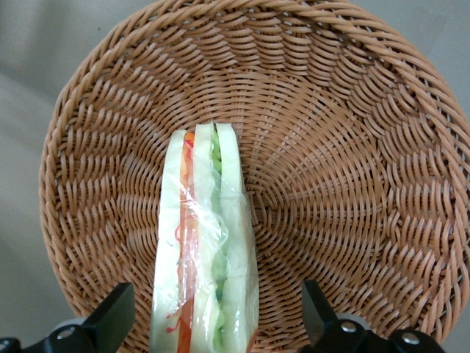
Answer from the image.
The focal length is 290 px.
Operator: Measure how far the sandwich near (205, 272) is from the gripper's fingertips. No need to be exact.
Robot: roughly 2 cm
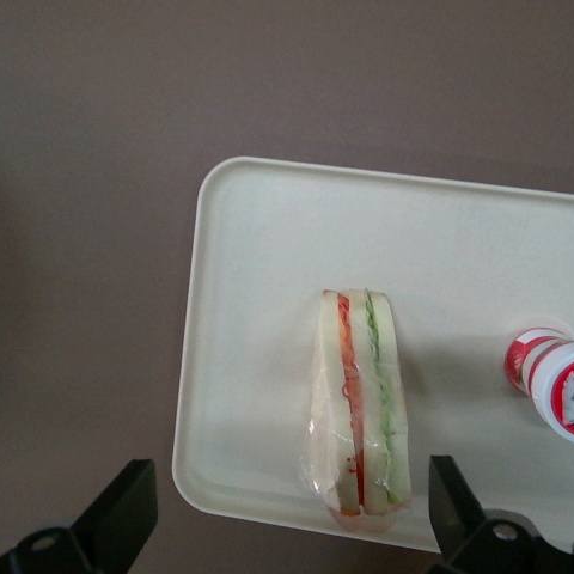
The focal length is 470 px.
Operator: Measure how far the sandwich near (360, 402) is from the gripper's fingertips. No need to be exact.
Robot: roughly 10 cm
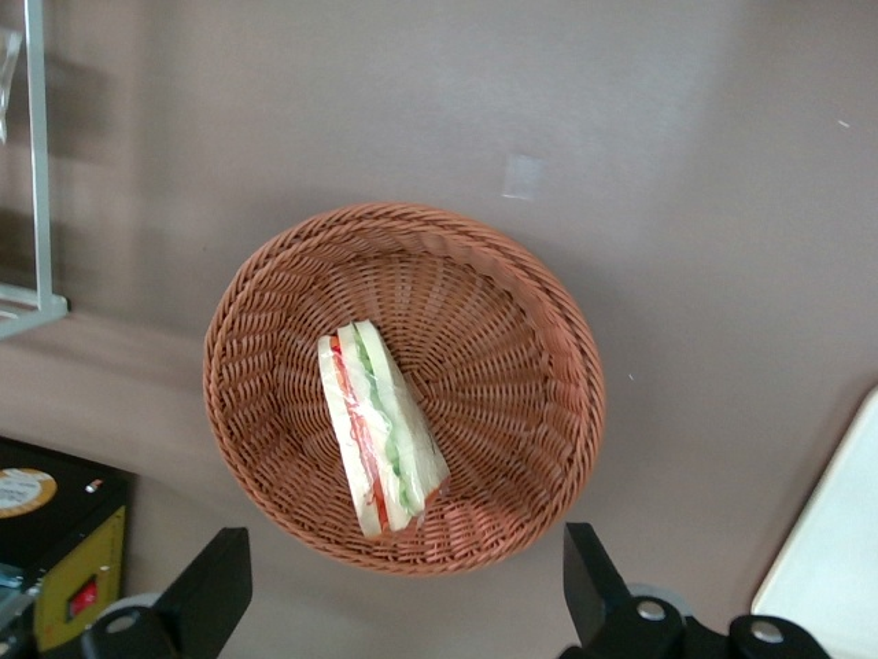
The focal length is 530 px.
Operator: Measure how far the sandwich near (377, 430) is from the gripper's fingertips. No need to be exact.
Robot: roughly 19 cm
